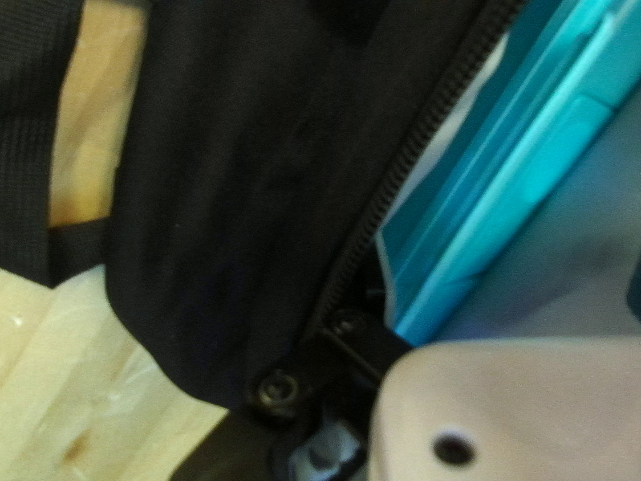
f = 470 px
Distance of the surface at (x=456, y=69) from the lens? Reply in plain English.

From the viewpoint of this photo, the surface at (x=456, y=69) is 9.8 centimeters away.

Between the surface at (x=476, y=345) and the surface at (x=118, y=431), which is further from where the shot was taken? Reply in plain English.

When the surface at (x=118, y=431) and the surface at (x=476, y=345) are compared by camera distance, the farther is the surface at (x=118, y=431).

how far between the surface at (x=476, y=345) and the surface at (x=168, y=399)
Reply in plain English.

Straight-line distance, the surface at (x=476, y=345) to the surface at (x=168, y=399): 26.0 centimeters.

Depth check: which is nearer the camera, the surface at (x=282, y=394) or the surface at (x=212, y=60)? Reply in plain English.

Of the surface at (x=282, y=394) and the surface at (x=212, y=60), the camera is closer to the surface at (x=282, y=394).

